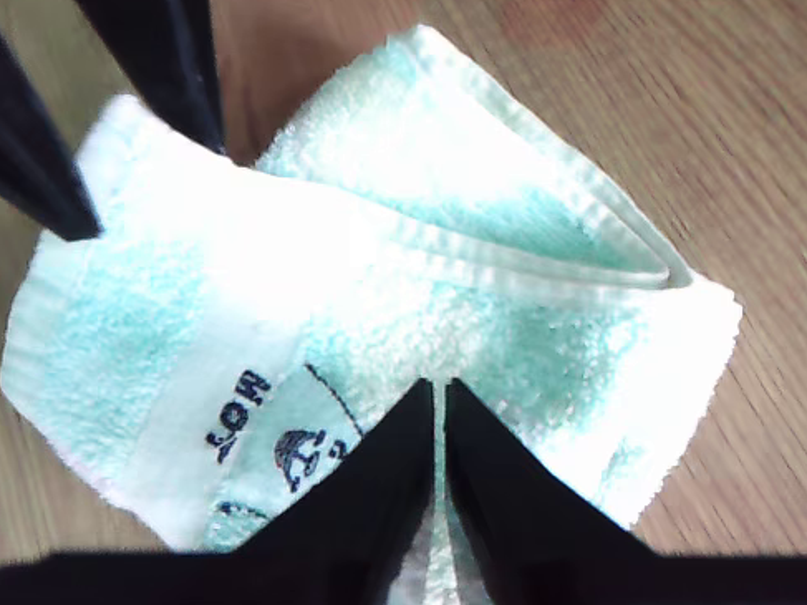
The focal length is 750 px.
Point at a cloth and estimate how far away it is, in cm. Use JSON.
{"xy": [204, 355], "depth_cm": 16.6}
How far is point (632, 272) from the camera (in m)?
0.15
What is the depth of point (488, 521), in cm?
8.5
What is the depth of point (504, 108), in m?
0.17
